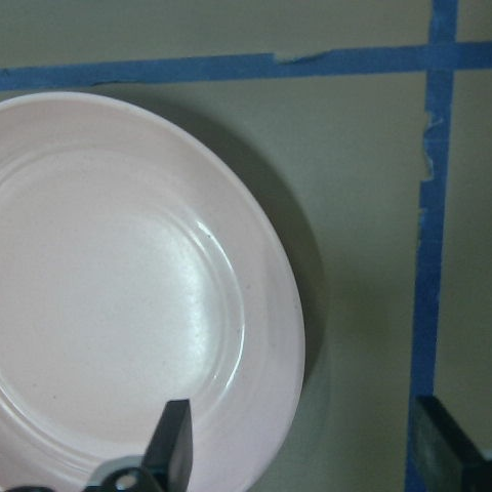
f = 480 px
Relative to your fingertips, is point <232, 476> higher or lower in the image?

lower

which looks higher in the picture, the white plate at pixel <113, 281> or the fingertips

the white plate at pixel <113, 281>

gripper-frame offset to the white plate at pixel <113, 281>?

left: 8.4 cm, up: 3.4 cm, forward: 6.8 cm

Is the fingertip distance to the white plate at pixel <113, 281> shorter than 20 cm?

yes

